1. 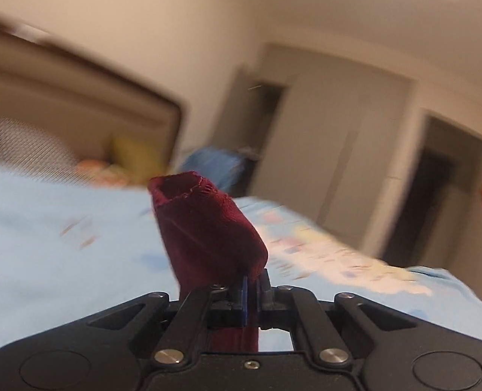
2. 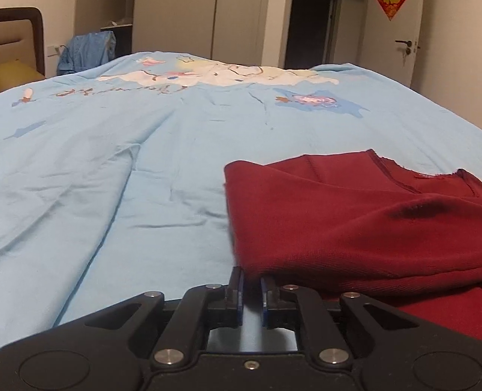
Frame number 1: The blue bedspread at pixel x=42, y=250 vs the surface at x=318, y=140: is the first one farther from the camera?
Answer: Nope
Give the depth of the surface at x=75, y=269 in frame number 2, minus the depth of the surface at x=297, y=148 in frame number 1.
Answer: -8.7 feet
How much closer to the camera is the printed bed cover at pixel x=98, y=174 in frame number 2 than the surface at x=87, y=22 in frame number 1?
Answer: 3.3 feet
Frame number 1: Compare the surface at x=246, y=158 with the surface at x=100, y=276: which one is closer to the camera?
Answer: The surface at x=100, y=276
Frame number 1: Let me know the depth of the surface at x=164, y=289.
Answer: 1.5 feet
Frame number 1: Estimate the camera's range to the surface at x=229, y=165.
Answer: 8.4 feet
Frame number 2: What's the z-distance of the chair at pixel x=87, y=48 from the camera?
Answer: 6.3 feet
